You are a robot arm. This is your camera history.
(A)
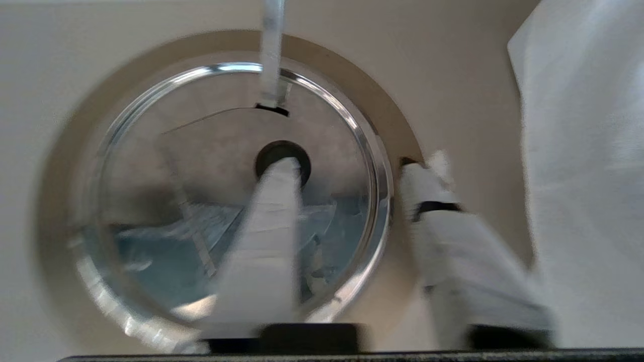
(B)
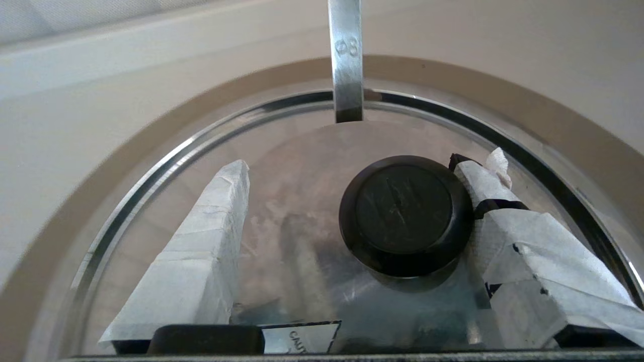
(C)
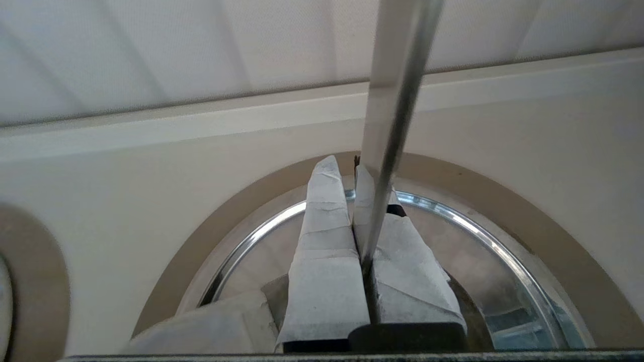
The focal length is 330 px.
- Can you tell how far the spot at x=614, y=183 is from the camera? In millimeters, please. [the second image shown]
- about 151 millimetres
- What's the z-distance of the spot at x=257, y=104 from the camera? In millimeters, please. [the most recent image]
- about 293 millimetres
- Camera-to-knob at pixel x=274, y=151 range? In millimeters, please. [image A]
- about 259 millimetres
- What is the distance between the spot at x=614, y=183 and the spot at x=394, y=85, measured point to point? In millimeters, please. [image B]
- about 119 millimetres
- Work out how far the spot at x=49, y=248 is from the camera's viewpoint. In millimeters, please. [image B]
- about 159 millimetres
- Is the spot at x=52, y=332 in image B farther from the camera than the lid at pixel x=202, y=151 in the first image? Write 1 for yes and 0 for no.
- 0
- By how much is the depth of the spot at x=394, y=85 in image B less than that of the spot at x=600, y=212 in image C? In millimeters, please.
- 41 millimetres
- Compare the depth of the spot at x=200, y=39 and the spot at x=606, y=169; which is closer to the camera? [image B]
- the spot at x=606, y=169
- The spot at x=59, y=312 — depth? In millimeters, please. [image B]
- about 140 millimetres
